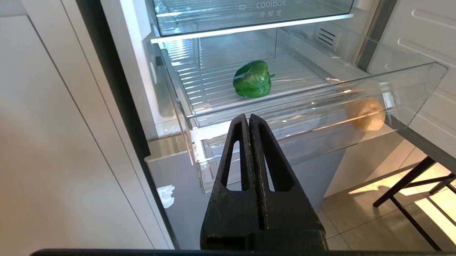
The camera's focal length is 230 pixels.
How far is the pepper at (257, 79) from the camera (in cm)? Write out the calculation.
True span ≈ 8.4 cm
Endpoints: (235, 73), (271, 83)
Span in pixels = √((271 − 235)² + (83 − 73)²) = 37 px
Distance = focal length × true span / span in pixels = 230 × 8.4 / 37 = 52.2 cm
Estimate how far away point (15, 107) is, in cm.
42.4
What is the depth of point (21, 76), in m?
0.397
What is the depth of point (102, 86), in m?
0.455
